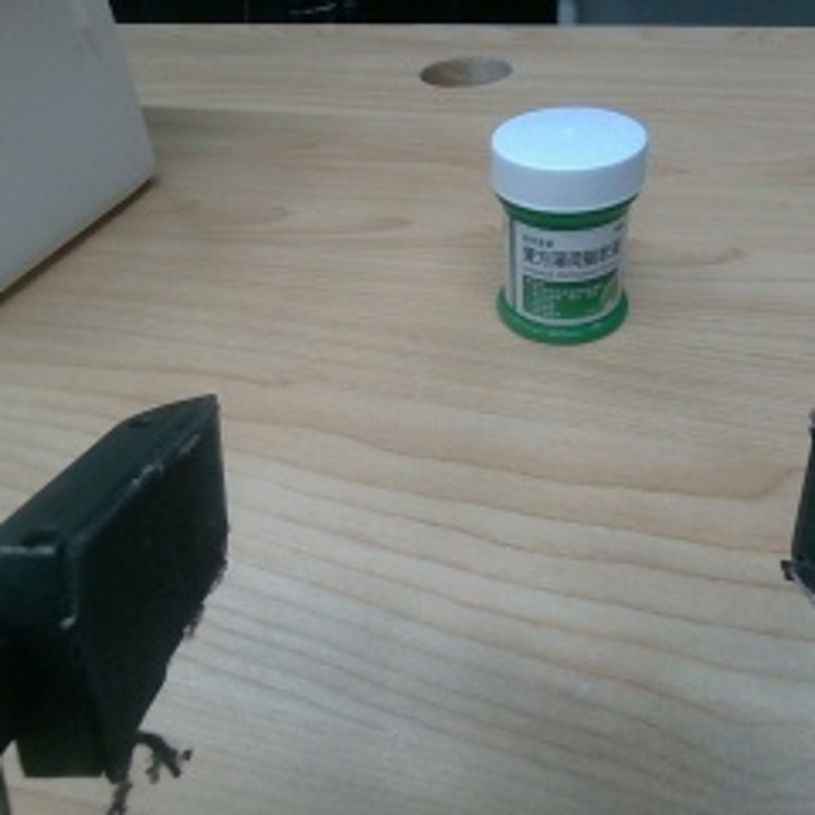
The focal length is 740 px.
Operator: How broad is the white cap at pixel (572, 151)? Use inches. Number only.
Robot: 1.5
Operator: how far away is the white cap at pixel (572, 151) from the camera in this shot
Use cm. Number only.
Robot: 18.6
